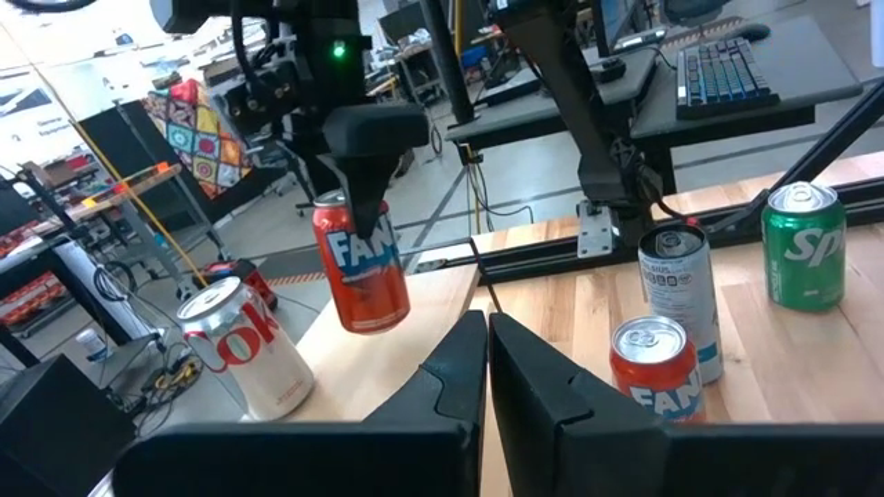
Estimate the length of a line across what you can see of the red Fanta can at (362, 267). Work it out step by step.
Physical span ~ 12.3 cm
Opposite edges: (343, 195), (380, 331)
Span in pixels = sqrt((380 - 343)**2 + (331 - 195)**2) = 141 px
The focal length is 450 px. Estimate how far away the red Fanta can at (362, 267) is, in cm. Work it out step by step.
Distance = focal length * physical span / span in pixels = 450 * 12.3 / 141 = 39.3 cm
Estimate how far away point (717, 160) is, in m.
2.522
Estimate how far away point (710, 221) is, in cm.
62.8
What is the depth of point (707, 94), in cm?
82.6
